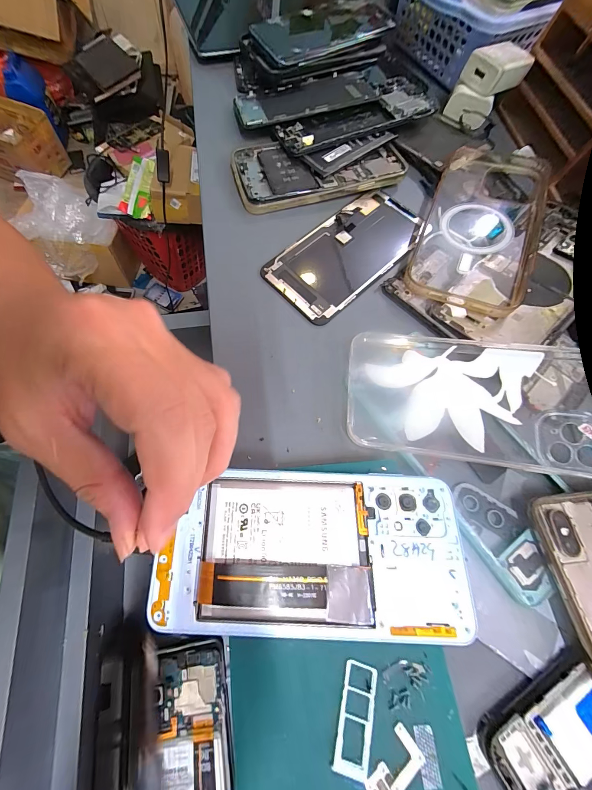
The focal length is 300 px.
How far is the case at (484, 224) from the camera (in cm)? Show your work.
Edge pixels: (515, 155), (471, 316)
Real size across the line of sight ≈ 14.3 cm
Size in pixels = √((515 − 471)² + (316 − 155)²) = 167 px
Depth = focal length × real size ÷ size in pixels = 300 × 14.3 ÷ 167 = 25.7 cm
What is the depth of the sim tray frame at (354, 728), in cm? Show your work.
Edge pixels: (363, 663), (349, 779)
Real size across the line of sight ≈ 5.4 cm
Size in pixels = √((363 − 349)² + (779 − 663)²) = 117 px
Depth = focal length × real size ÷ size in pixels = 300 × 5.4 ÷ 117 = 13.8 cm
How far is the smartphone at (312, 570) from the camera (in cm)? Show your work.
Edge pixels: (153, 563), (467, 576)
Real size across the line of sight ≈ 16.6 cm
Size in pixels = √((467 − 153)² + (576 − 563)²) = 314 px
Depth = focal length × real size ÷ size in pixels = 300 × 16.6 ÷ 314 = 15.9 cm
